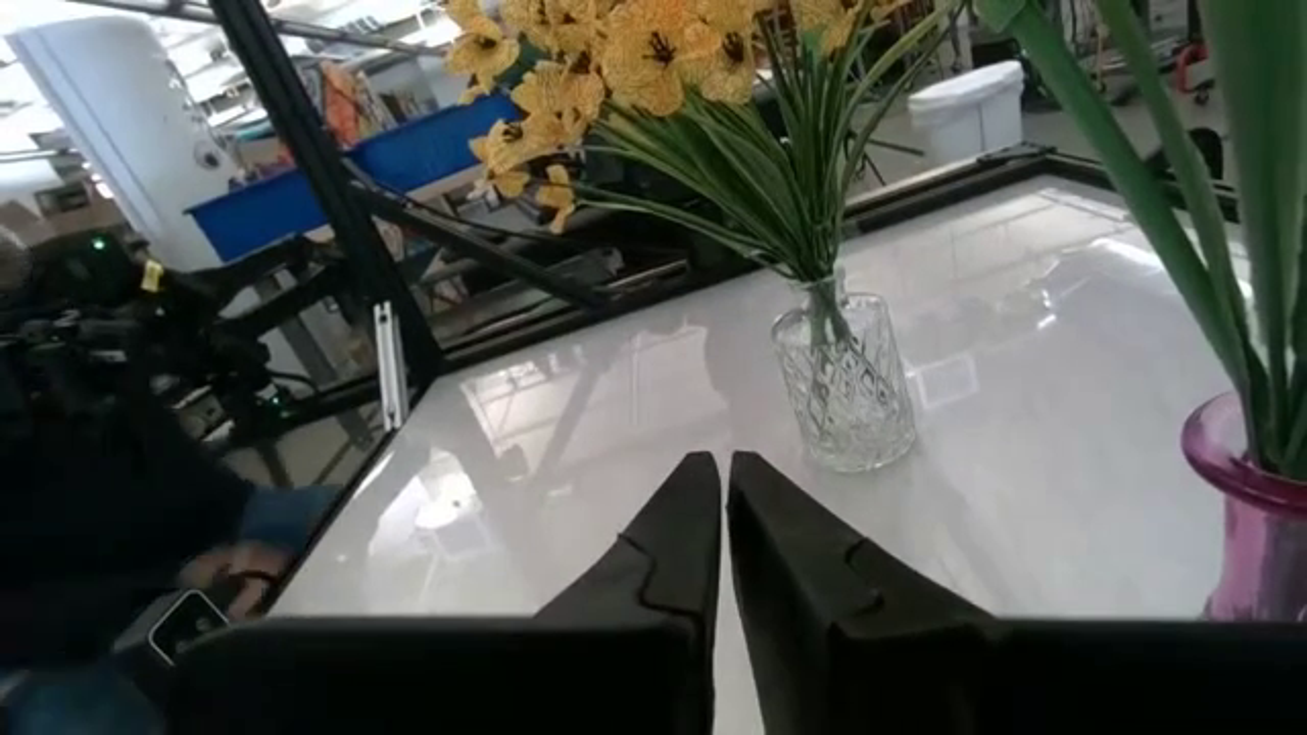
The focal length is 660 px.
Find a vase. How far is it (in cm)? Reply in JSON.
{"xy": [832, 335], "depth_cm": 34.2}
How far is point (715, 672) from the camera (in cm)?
28.4
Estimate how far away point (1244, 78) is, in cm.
12.4
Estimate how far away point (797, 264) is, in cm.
32.9
